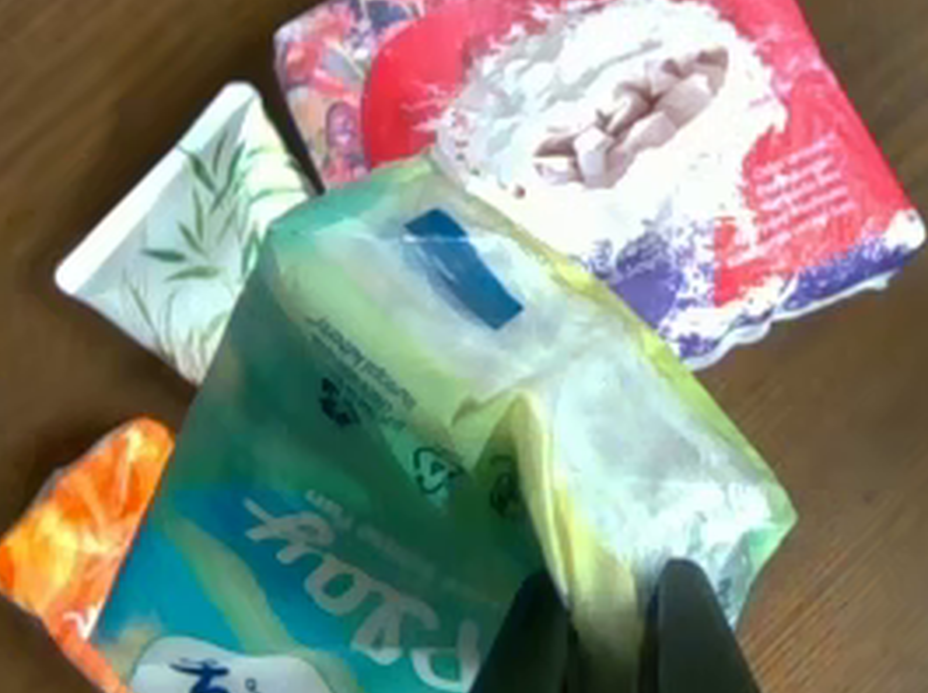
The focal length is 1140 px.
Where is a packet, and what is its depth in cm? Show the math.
Pixel: (159, 260)
Edges: (124, 330), (270, 124)
Span in pixels = √((270 − 124)² + (330 − 124)²) = 252 px
Physical span ≈ 6.8 cm
Distance = focal length × physical span ÷ span in pixels = 1140 × 6.8 ÷ 252 = 30.8 cm
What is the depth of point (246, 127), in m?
0.293
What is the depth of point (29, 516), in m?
0.288
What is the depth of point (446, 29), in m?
0.286
